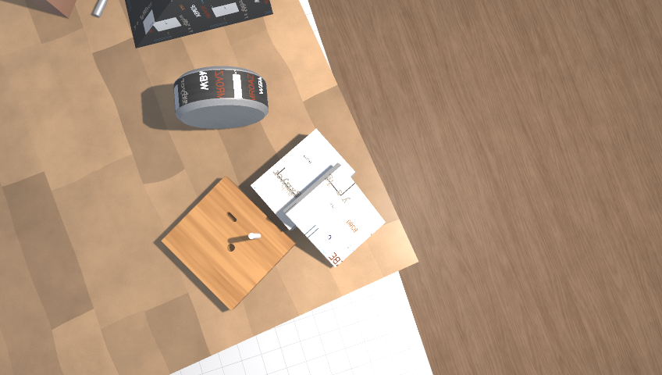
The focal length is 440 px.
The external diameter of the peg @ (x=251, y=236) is 0.5 centimetres.
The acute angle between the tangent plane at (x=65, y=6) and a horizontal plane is 90 deg.
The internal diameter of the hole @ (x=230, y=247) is 0.8 centimetres.
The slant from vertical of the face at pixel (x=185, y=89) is 57 deg.
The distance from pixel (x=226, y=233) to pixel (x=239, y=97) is 13.3 centimetres.
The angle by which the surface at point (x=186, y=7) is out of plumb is 0 deg.
